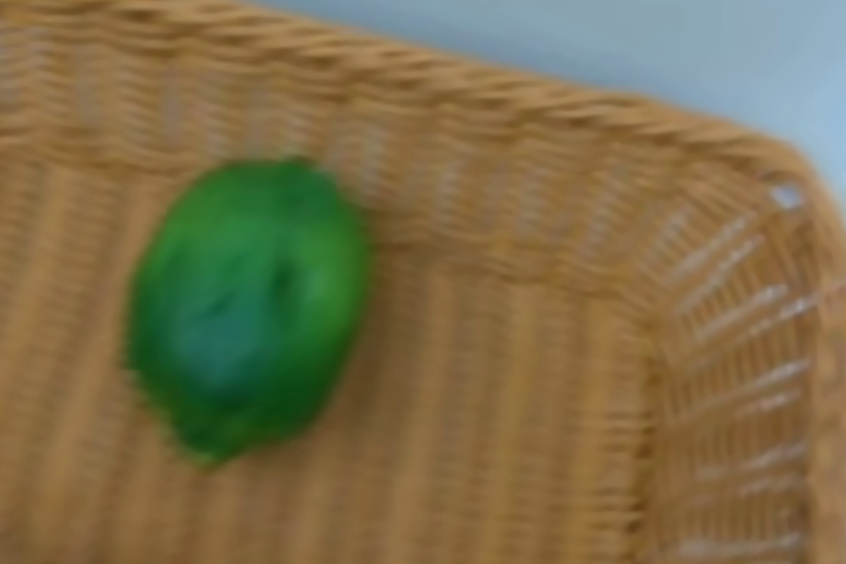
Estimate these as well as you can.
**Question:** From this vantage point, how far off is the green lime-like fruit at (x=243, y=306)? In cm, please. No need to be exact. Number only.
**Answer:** 26

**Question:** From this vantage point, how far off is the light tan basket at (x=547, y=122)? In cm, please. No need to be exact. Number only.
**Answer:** 30

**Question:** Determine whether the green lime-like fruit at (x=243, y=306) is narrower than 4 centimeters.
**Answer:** No

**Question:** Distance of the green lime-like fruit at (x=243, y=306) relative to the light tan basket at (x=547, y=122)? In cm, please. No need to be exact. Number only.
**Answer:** 11

